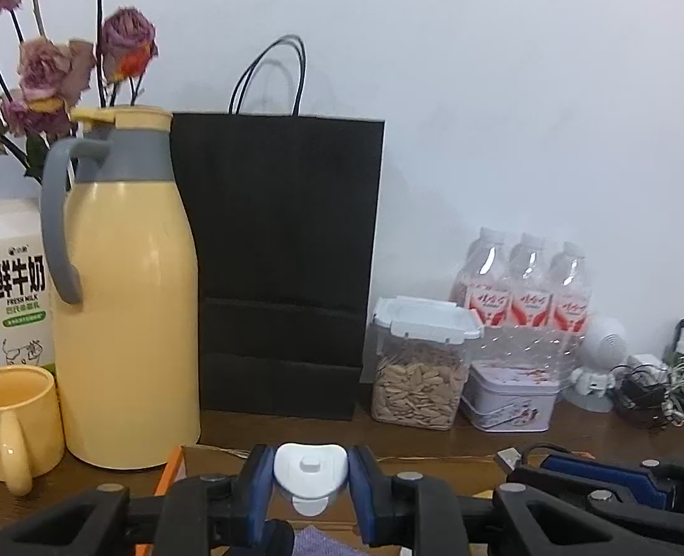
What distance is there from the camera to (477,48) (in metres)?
0.56

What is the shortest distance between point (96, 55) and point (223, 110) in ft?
0.67

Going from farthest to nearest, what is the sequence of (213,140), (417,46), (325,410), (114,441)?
(417,46) > (325,410) > (213,140) > (114,441)

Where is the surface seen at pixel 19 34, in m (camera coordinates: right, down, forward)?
(-0.420, -0.349, 0.463)

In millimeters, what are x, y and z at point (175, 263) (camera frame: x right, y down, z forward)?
(-137, -15, 375)

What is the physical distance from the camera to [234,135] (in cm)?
46.9

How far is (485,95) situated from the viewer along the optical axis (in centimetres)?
57.1

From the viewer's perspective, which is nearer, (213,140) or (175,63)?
(213,140)

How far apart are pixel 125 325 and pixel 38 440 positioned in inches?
5.15

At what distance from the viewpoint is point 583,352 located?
602mm

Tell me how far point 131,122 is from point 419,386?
0.39 metres

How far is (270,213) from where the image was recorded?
0.48 m

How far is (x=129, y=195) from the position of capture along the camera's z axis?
0.34 metres

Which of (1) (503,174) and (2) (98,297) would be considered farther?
(1) (503,174)

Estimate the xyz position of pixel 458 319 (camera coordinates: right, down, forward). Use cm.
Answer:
(13.1, 4.4, 51.8)

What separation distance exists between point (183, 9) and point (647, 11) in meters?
0.70

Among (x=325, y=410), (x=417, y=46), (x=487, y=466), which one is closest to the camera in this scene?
(x=487, y=466)

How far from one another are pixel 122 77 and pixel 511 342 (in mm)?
526

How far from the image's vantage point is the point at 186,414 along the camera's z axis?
15.92 inches

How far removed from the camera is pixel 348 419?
0.51 meters

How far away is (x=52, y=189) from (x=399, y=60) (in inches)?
17.48

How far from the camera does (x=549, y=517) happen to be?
0.08 meters

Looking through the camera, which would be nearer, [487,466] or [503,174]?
[487,466]
